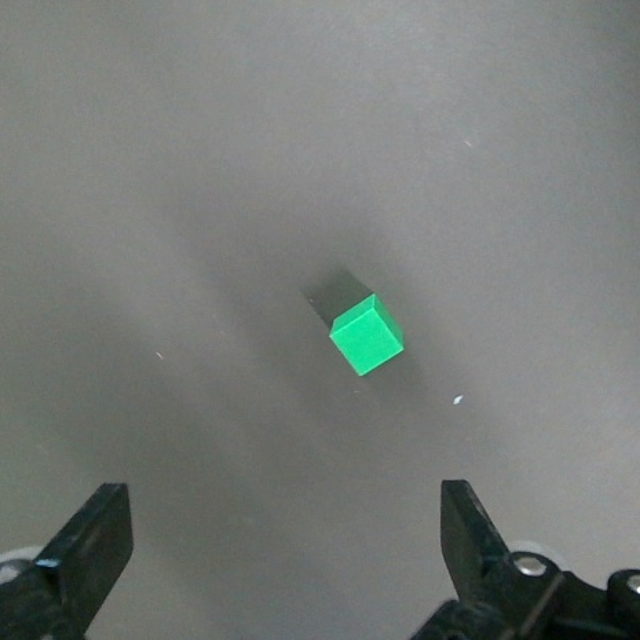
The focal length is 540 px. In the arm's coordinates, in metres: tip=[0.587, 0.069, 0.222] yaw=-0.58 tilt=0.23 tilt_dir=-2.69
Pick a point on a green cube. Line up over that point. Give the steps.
Green cube: at (366, 333)
Spot straight below the gripper: (341, 320)
Error right in the image ≈ 0.017 m
Error up in the image ≈ -0.007 m
Image right, in the arm's axes = (cos(yaw), sin(yaw)) = (cos(-0.58), sin(-0.58)) = (0.836, -0.548)
Image up, in the arm's axes = (-sin(yaw), cos(yaw)) = (0.548, 0.836)
Move = error right × image right + error up × image up = 0.017 × (0.836, -0.548) + (-0.007) × (0.548, 0.836) = (0.010, -0.015) m
Target = tip + move = (0.587, 0.069) + (0.010, -0.015) = (0.597, 0.054) m
Length of the move = √(0.010² + (-0.015)²) = 0.018 m
Already lined up (within 0.02 m)? 0.018 < 0.02, so yes
